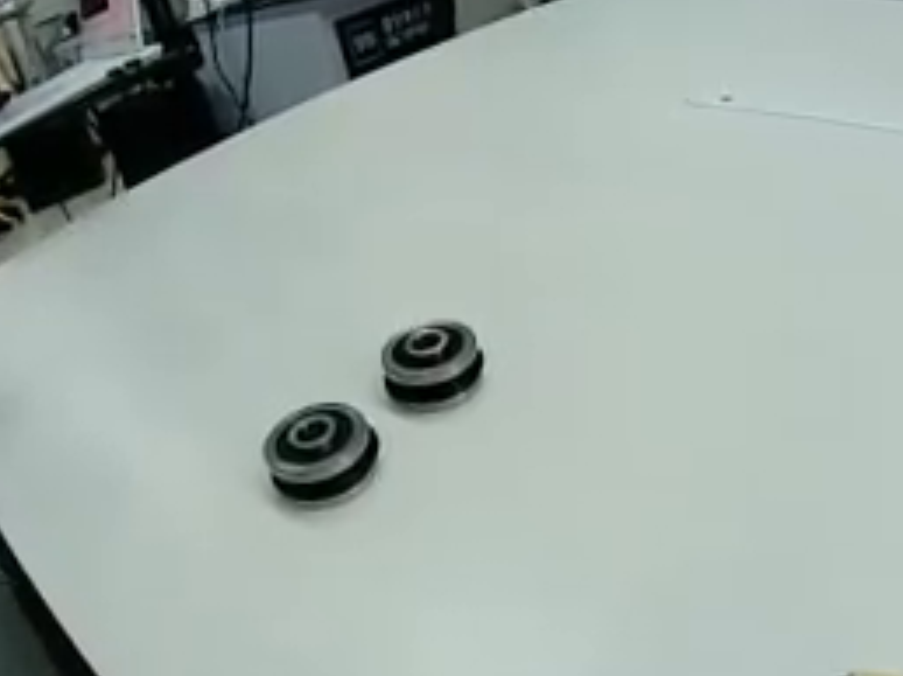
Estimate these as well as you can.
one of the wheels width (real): 4 cm
